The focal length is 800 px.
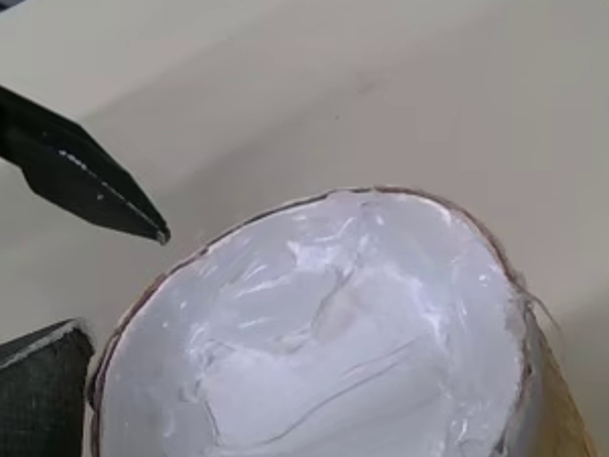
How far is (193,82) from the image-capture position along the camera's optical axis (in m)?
0.431

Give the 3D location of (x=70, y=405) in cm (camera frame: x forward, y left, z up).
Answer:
(9.8, 2.9, -2.2)

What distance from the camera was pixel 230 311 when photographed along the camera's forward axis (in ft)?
0.338

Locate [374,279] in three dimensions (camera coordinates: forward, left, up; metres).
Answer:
(0.101, -0.009, -0.006)

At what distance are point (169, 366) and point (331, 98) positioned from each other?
0.290 meters

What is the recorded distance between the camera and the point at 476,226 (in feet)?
0.337

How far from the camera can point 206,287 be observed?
108 mm

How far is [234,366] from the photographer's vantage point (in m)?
0.097

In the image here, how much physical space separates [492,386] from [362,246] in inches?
1.15

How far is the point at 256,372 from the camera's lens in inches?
3.79

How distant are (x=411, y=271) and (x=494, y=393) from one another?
23 millimetres

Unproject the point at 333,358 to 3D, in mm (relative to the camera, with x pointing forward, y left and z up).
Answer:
(95, -3, -16)

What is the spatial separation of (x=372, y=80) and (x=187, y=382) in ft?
0.979

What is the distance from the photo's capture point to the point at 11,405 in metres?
0.080

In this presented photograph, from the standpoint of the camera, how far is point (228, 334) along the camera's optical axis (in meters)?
0.101

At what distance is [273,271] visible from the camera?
0.347ft
